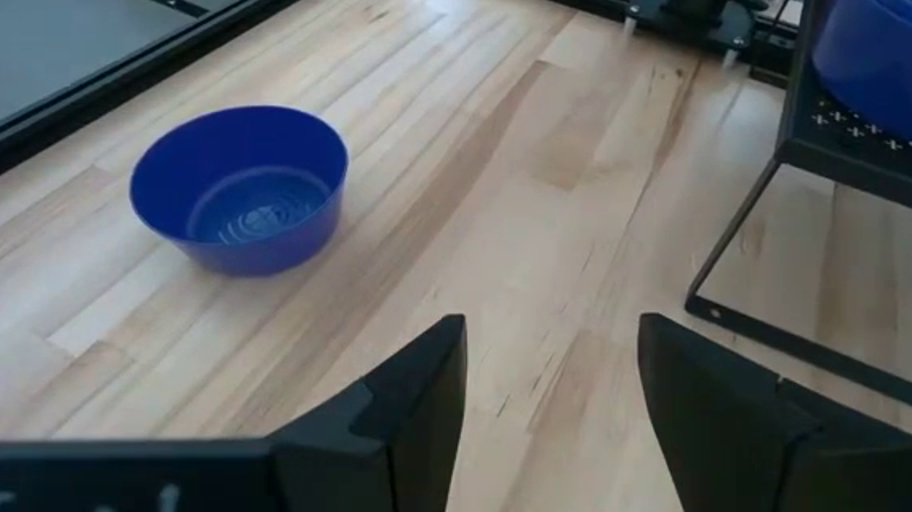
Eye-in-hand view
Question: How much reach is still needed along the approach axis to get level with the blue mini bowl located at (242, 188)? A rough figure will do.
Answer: 248 mm

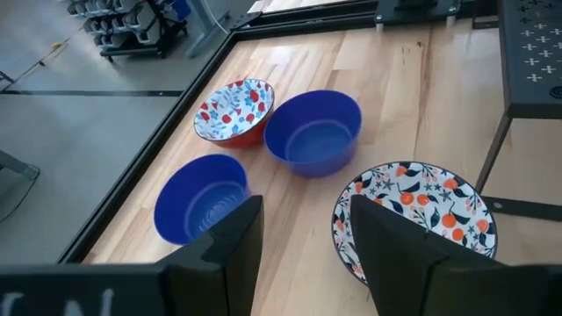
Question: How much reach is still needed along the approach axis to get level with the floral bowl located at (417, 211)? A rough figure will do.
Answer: 141 mm

